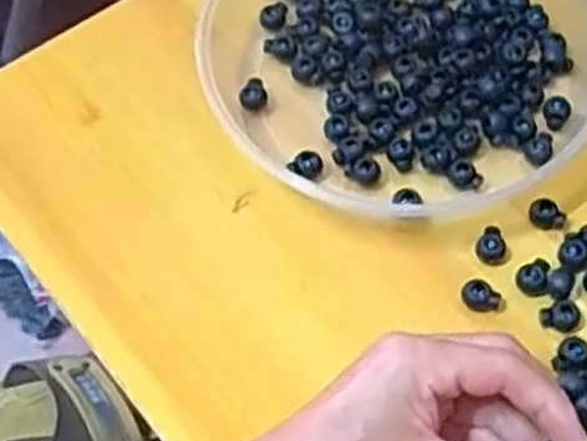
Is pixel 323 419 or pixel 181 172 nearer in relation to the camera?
pixel 323 419

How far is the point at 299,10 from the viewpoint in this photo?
21.41 inches

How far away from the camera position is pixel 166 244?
1.584 feet

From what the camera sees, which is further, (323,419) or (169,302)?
(169,302)

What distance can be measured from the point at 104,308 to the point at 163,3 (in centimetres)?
19.8

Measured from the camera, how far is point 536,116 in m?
0.504

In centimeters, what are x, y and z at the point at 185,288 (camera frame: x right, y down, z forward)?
(-5.6, 3.5, 47.1)

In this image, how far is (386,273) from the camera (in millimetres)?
465

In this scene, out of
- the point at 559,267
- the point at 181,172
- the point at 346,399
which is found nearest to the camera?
the point at 346,399

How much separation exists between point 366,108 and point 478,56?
0.074 m

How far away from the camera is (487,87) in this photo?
0.505 metres

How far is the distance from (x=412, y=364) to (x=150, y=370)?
15.7cm

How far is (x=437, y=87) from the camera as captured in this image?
0.506 meters

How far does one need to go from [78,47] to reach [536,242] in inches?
11.54

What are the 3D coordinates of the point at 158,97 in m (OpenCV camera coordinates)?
(-0.077, -0.070, 0.523)

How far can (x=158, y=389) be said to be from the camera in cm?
45.1

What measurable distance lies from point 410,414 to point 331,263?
0.133 metres

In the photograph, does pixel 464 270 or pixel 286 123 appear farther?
pixel 286 123

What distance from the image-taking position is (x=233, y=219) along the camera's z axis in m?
0.487

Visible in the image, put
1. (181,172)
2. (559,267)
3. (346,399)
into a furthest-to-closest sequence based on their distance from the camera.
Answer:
(181,172) → (559,267) → (346,399)

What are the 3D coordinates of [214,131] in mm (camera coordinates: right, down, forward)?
(-44, -50, 505)

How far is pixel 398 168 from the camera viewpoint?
492 millimetres

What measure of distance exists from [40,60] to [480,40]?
0.262 metres
